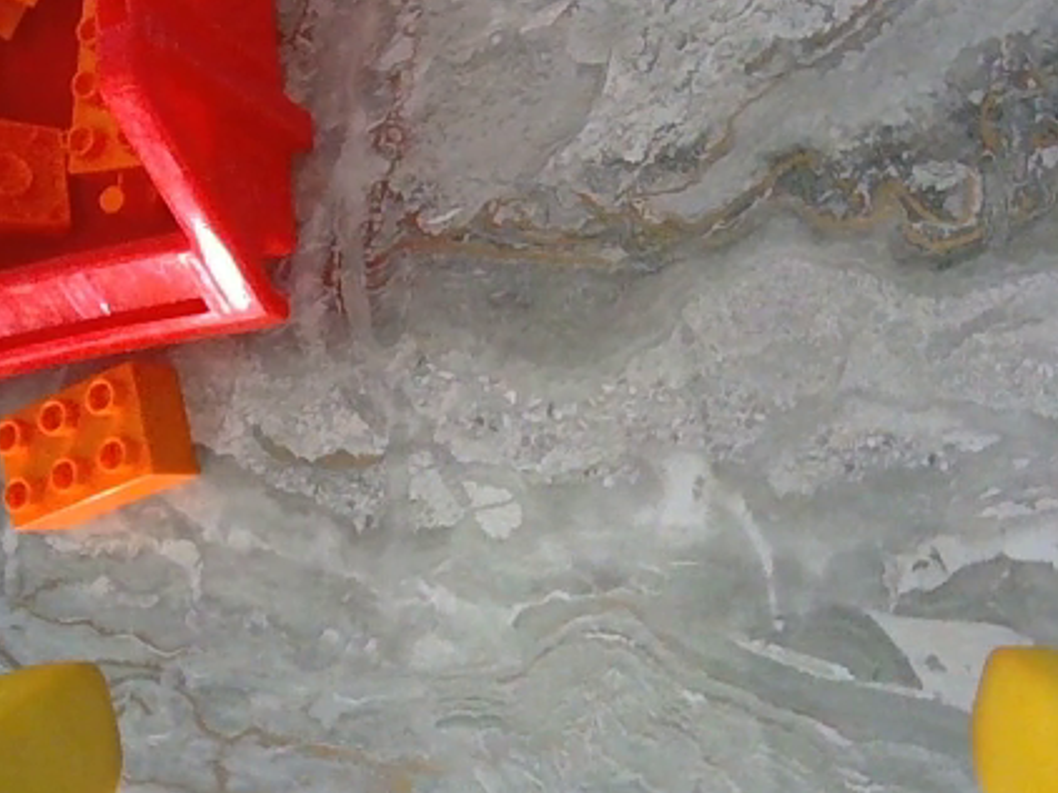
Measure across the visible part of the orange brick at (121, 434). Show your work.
Physical span: about 5.3 cm
Edge pixels: (3, 482), (187, 409)
Apparent span = sqrt((187 - 3)^2 + (482 - 409)^2) = 198 px
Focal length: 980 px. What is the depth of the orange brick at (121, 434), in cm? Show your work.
Depth = focal length * physical span / apparent span = 980 * 5.3 / 198 = 26.2 cm
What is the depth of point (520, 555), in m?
0.235
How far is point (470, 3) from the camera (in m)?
0.263
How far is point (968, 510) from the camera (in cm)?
20.6
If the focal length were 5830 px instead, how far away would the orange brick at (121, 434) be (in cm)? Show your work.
Depth = focal length * physical span / apparent span = 5830 * 5.3 / 198 = 156.1 cm
